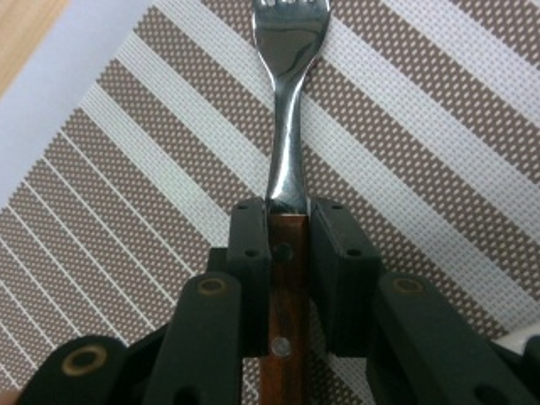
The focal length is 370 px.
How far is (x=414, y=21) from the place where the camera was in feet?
0.366

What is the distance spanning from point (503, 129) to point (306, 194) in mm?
59

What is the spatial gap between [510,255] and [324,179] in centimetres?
5.6

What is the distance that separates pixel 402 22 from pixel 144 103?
0.294 feet

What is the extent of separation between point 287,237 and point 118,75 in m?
0.091

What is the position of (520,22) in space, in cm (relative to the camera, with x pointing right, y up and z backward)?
(7.1, 5.1, -10.6)

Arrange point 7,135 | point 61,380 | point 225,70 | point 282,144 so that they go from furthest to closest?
point 7,135
point 225,70
point 282,144
point 61,380

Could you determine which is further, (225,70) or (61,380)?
(225,70)

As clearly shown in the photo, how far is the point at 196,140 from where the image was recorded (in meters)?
0.126

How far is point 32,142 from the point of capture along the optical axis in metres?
0.143

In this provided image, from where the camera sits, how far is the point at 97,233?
13.5 centimetres

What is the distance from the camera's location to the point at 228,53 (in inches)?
4.87

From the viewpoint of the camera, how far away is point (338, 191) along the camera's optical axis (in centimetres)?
11.6

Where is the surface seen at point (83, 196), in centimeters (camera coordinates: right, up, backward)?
(-7.1, 0.2, -13.7)

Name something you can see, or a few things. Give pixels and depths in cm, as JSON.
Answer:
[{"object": "fork", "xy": [291, 102], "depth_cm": 10.2}, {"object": "striped placemat", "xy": [448, 135], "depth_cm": 10.8}]

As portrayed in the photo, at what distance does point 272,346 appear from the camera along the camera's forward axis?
3.67 inches

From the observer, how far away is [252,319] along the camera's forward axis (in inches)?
2.95
